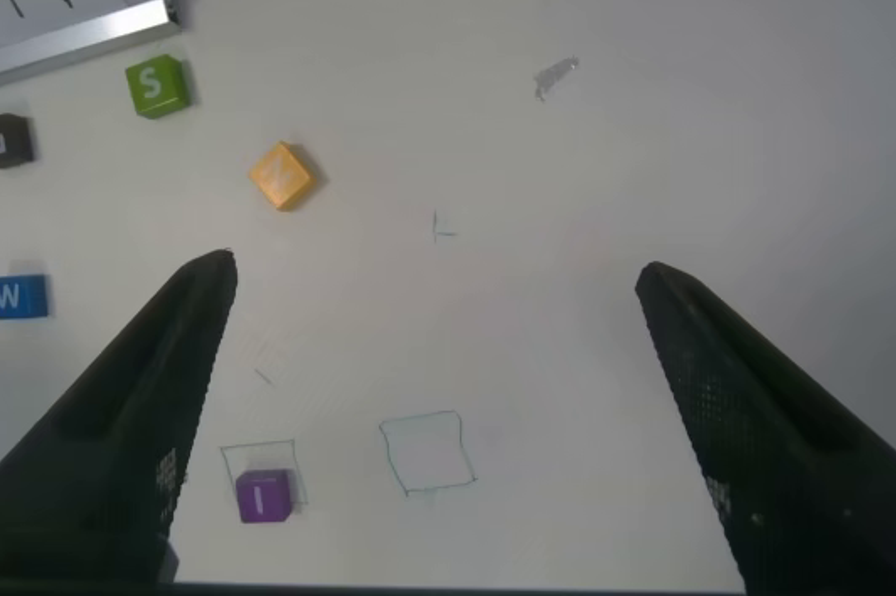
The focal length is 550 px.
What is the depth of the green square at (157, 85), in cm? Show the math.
Actual size ≈ 3.3 cm
Edges: (150, 58), (165, 113)
Size in the image = √((165 - 150)² + (113 - 58)²) = 57 px
Depth = focal length × actual size / size in the image = 550 × 3.3 / 57 = 31.8 cm
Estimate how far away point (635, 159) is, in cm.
30.2
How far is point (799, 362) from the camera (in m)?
0.30
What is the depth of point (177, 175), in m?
0.35
